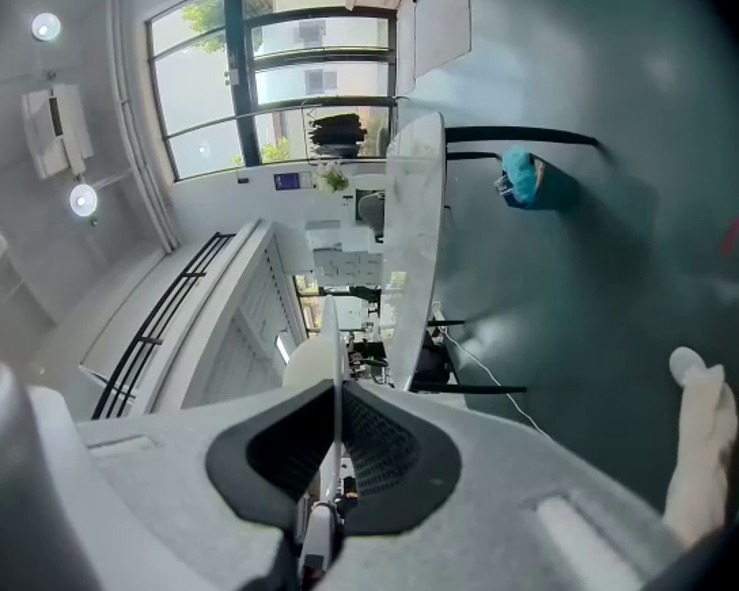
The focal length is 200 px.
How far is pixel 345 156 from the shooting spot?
9.491 ft

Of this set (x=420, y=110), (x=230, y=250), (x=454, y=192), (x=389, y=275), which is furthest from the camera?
(x=230, y=250)

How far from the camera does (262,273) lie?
148.69 inches

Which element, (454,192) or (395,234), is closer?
(395,234)

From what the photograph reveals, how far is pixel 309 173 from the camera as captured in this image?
3.052m

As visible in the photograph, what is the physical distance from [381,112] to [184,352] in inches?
172.57

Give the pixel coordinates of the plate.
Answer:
[321,353]

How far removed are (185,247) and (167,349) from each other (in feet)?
10.549

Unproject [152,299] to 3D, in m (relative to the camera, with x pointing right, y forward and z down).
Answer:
(-3.519, 2.308, 0.129)

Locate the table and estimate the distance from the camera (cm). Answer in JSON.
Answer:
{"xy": [410, 208], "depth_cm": 70.2}

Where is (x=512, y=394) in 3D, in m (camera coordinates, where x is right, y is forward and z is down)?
(0.869, 1.077, 0.597)

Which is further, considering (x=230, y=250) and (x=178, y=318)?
(x=230, y=250)

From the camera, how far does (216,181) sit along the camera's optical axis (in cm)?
285.2

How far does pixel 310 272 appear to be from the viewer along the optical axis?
4536 mm

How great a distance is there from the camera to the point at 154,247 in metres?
2.933

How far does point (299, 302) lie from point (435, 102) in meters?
5.218

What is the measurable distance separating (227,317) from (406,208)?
2.325 m

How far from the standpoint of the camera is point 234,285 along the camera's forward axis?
2.248 meters

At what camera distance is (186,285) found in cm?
247.2
